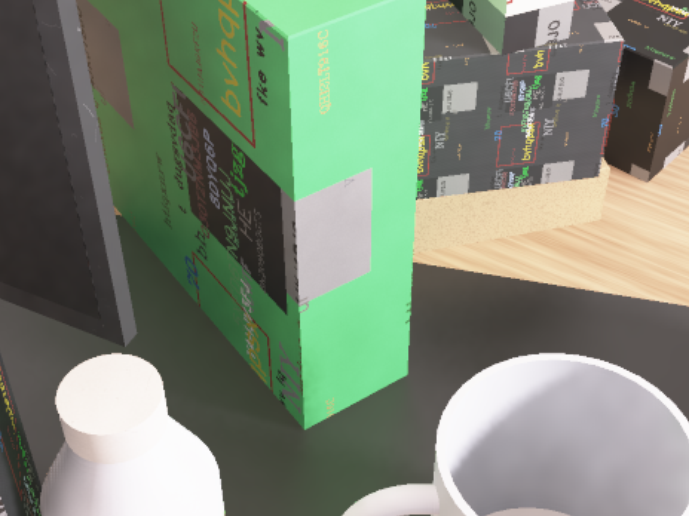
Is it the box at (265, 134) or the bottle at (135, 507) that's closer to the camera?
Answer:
bottle
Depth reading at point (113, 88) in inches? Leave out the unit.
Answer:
21.3
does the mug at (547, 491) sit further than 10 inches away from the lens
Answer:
Yes
